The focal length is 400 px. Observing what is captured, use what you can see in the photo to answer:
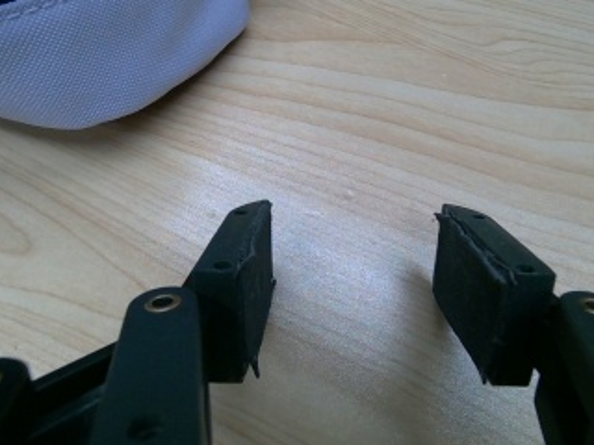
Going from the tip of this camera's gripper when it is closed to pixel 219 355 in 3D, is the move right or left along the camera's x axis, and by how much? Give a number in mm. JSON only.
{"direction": "left", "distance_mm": 30}

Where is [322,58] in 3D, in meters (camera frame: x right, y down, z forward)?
(0.010, -0.063, 0.154)

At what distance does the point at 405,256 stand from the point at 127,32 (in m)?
0.096

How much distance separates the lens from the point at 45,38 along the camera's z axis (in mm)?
95

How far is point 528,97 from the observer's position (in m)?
0.144

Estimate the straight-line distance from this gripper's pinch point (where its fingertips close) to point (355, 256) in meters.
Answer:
0.002

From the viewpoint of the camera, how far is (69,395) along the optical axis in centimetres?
6.2

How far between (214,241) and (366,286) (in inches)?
1.85

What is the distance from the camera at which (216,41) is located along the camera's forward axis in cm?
14.2

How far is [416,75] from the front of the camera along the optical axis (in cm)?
14.9

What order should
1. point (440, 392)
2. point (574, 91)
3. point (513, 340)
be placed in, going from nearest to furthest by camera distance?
point (513, 340)
point (440, 392)
point (574, 91)

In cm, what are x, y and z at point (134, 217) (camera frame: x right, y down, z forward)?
(-4.7, -0.1, 12.0)

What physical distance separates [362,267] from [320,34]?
102 mm

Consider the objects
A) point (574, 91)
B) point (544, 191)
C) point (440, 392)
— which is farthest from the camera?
point (574, 91)

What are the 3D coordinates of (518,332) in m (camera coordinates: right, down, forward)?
(0.039, 0.019, 0.068)

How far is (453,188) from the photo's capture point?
0.124m

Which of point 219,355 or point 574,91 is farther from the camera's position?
point 574,91

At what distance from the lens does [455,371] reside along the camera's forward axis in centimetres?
9.7

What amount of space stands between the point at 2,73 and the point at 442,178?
0.392 feet

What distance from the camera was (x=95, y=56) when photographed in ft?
0.347

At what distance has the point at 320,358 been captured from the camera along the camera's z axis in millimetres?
99

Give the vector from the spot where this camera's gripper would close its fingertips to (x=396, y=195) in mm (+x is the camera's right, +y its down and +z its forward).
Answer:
(15, -17, 11)

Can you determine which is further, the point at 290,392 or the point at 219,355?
the point at 290,392

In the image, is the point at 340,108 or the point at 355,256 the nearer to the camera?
the point at 355,256

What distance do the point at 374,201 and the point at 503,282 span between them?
0.059 meters

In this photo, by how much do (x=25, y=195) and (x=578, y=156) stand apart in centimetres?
17.6

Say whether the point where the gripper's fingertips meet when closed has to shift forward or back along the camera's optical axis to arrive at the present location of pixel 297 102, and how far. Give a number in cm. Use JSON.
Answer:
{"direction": "forward", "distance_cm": 3.1}
